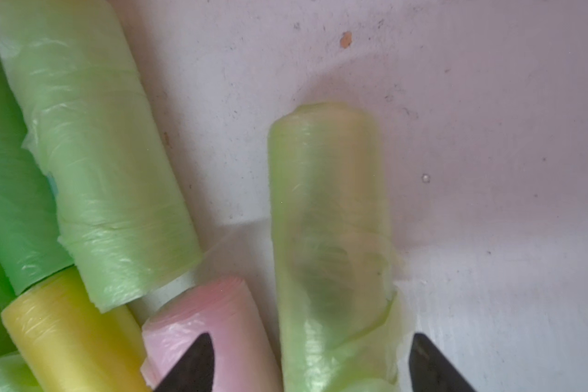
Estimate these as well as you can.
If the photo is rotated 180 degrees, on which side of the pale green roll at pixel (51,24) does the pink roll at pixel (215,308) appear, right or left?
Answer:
left
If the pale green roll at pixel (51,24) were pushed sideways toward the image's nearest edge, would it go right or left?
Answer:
left
